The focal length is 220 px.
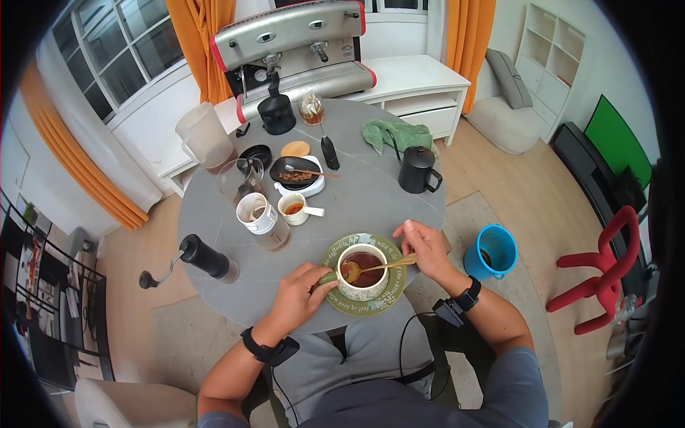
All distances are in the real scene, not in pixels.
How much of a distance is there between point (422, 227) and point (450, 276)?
0.10 m

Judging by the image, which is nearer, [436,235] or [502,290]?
[436,235]

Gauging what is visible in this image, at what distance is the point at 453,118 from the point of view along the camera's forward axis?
1.17m

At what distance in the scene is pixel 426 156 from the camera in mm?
452

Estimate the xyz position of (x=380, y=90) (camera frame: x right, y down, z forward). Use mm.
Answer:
(240, -591, 910)

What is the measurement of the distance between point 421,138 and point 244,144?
23.01 inches

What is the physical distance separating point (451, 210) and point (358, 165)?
34.92 inches

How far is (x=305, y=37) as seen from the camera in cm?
64.8

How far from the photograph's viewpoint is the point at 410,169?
0.47m

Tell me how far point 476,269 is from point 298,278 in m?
1.02

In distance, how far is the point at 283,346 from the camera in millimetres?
338

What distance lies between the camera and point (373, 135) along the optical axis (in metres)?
0.58

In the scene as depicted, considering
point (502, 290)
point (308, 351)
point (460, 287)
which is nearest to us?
point (460, 287)

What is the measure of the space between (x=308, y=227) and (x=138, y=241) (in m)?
1.67

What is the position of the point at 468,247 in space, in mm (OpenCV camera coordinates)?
(753, 183, 1020)

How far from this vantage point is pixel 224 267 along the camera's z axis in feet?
1.33

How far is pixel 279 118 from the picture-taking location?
666mm

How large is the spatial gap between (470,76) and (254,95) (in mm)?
1518

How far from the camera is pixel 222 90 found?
101.1cm

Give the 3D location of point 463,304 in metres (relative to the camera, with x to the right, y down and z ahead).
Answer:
(0.243, 0.166, 0.322)

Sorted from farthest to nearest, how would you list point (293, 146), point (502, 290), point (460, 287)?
point (502, 290) → point (293, 146) → point (460, 287)

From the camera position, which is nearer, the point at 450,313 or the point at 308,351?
the point at 450,313
